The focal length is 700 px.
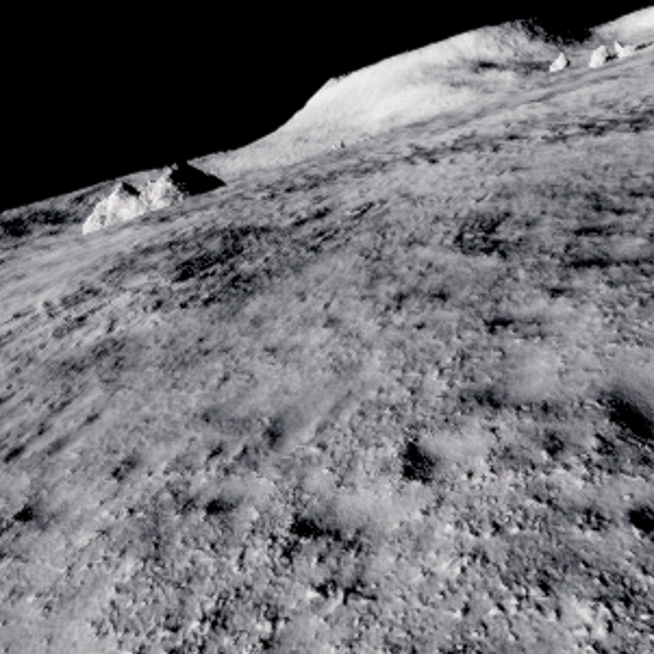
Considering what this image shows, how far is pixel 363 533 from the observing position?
5.67 metres

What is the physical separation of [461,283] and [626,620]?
7.98 metres

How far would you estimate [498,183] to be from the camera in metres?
20.7

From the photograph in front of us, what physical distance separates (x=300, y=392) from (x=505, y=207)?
9.45 m

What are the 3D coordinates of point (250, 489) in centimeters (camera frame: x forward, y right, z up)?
(717, -65, -152)

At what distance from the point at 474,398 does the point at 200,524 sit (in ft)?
9.20

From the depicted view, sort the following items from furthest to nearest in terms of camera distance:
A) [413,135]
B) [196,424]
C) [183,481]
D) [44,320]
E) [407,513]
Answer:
[413,135] → [44,320] → [196,424] → [183,481] → [407,513]

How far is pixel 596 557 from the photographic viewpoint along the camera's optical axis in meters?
4.32

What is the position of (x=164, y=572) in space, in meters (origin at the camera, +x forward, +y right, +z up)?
(6.36, -1.25, -1.97)

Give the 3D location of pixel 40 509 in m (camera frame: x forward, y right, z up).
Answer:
(8.78, -3.04, -1.95)

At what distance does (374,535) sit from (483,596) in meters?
1.28

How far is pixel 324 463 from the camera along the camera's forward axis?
707 cm

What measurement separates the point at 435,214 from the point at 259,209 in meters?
23.1

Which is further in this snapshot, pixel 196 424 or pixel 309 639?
pixel 196 424

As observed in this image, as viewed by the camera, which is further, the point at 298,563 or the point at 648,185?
the point at 648,185

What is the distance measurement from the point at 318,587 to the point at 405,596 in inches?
29.6

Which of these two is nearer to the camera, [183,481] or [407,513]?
[407,513]

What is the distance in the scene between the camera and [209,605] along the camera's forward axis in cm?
563

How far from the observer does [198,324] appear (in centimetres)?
1554

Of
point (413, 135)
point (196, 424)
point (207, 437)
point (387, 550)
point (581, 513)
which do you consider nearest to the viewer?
point (581, 513)

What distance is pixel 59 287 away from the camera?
110 ft

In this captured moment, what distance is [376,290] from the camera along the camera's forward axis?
1302 centimetres

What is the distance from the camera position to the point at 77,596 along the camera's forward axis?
6563 millimetres
